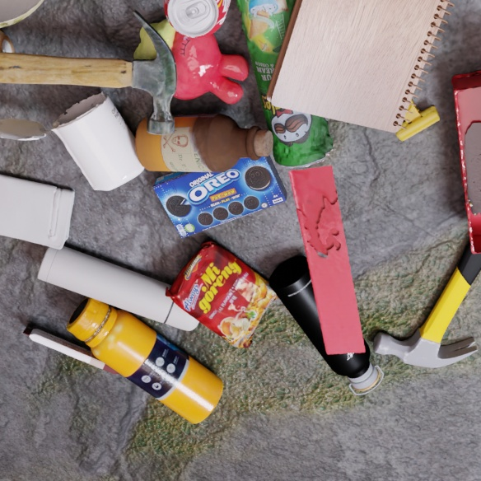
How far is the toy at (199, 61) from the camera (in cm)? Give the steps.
Edge pixels: (138, 46), (247, 77)
Real size parallel to the image plane ≈ 12.9 cm
Size in pixels = √((247 − 138)² + (77 − 46)²) = 113 px
Focal length ≈ 760 px
Depth = focal length × real size ÷ size in pixels = 760 × 12.9 ÷ 113 = 86.8 cm
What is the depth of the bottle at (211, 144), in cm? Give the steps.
Edge pixels: (134, 143), (272, 143)
Real size parallel to the image plane ≈ 15.8 cm
Size in pixels = 272 − 134 = 138 px
Depth = focal length × real size ÷ size in pixels = 760 × 15.8 ÷ 138 = 87.0 cm
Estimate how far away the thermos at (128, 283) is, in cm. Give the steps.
Edge pixels: (40, 264), (198, 321)
Real size parallel to the image plane ≈ 22.6 cm
Size in pixels = √((198 − 40)² + (321 − 264)²) = 168 px
Depth = focal length × real size ÷ size in pixels = 760 × 22.6 ÷ 168 = 102.2 cm
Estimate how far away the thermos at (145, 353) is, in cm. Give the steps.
Edge pixels: (76, 309), (217, 405)
Real size parallel to the image plane ≈ 24.0 cm
Size in pixels = √((217 − 76)² + (405 − 309)²) = 171 px
Depth = focal length × real size ÷ size in pixels = 760 × 24.0 ÷ 171 = 106.7 cm
